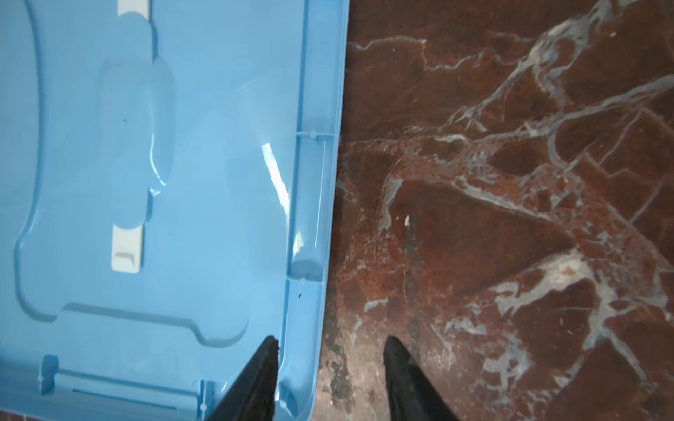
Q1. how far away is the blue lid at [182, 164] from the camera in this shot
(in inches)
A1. 5.4 in.

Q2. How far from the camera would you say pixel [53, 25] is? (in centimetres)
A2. 14.1 cm.

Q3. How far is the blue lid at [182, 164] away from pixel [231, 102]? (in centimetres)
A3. 4.4 cm.

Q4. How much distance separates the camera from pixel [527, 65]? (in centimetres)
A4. 12.5 cm.

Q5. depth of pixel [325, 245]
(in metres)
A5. 0.131 m.

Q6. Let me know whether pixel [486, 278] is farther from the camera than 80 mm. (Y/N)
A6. Y.

